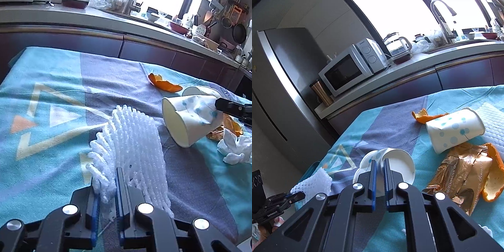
Is the gap between the camera and the crumpled tissue seen at 240,150 smaller than 20 in?
Yep
What's the as-the-crow-flies distance from the spot at 155,84 to the crumpled tissue seen at 240,150? (in inches) Leave out the unit.
8.8
Tell me the distance from the viewpoint to the spot at 155,84. (in inches) Leave out the unit.
15.5
distance camera the spot at 85,42
(in inches) Leave out the unit.
22.9
